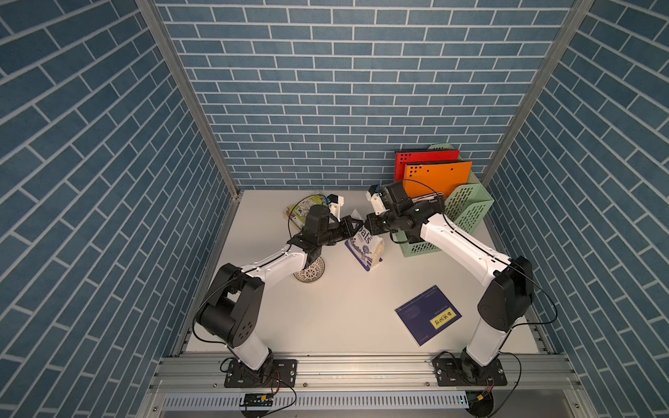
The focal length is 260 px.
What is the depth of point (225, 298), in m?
0.52
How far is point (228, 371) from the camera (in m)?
0.75
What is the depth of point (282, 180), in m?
1.23
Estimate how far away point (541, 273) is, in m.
0.88
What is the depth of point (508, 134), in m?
1.01
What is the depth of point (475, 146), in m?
1.08
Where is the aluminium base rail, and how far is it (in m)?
(317, 374), 0.762 m
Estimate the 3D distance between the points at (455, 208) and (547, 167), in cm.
31.4
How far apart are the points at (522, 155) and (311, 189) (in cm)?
89.4
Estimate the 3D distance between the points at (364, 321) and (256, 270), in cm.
48.4
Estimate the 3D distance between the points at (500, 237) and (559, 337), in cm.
41.6
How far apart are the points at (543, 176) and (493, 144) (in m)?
0.26
